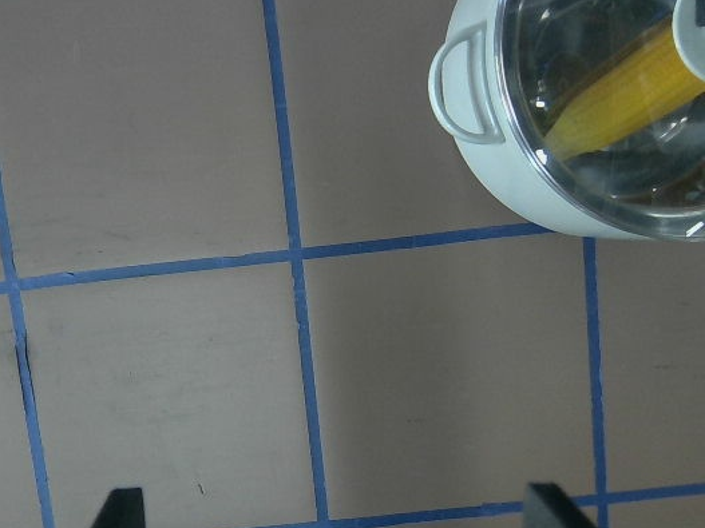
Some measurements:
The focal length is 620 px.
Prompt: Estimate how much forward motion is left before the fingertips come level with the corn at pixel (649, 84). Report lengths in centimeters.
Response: I'd say 26.3 cm.

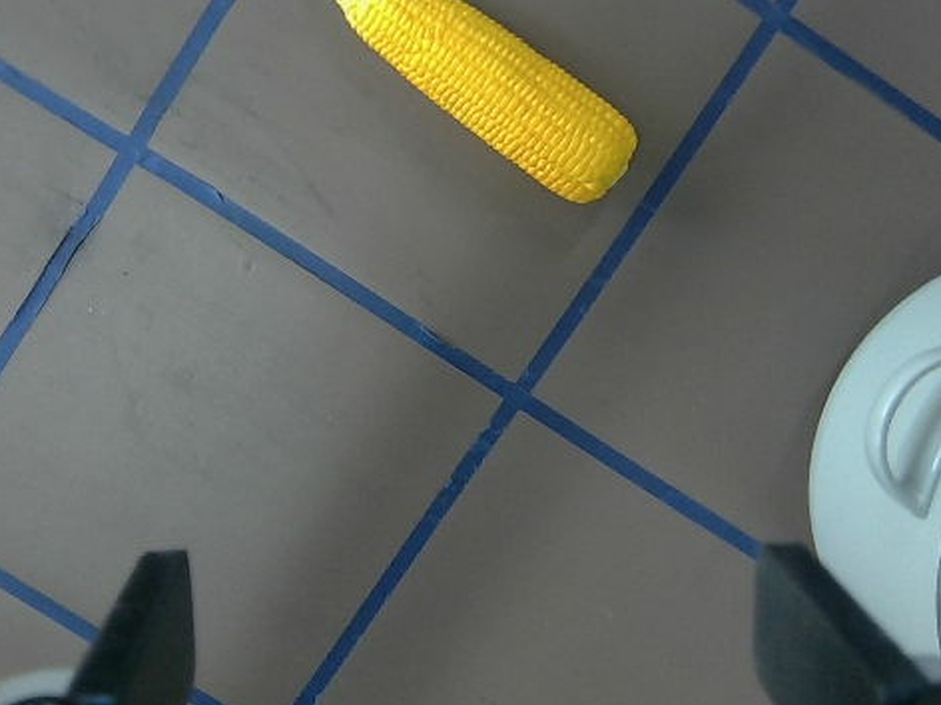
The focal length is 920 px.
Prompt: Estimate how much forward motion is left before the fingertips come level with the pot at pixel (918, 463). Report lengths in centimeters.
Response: I'd say 21.4 cm.

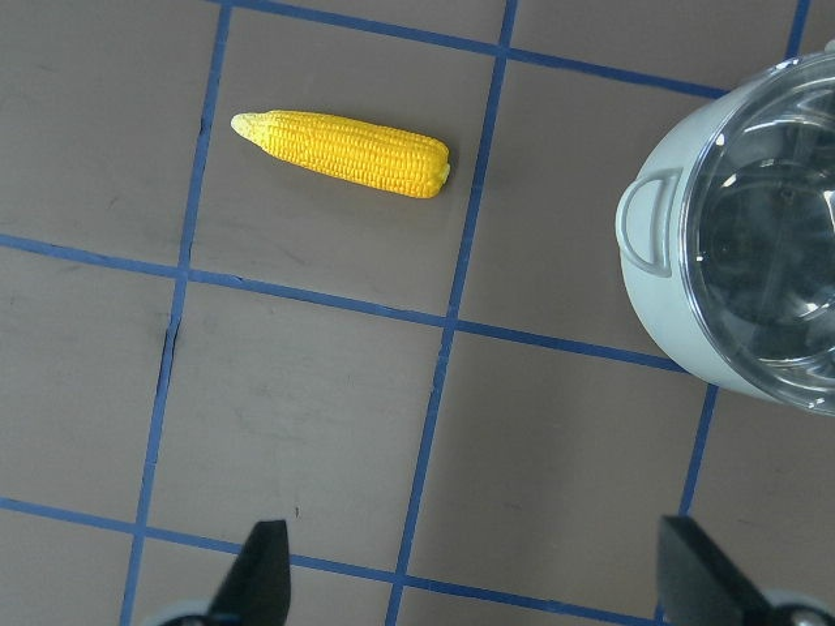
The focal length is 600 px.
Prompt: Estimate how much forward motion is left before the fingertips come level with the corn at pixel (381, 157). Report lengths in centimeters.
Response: I'd say 33.6 cm.

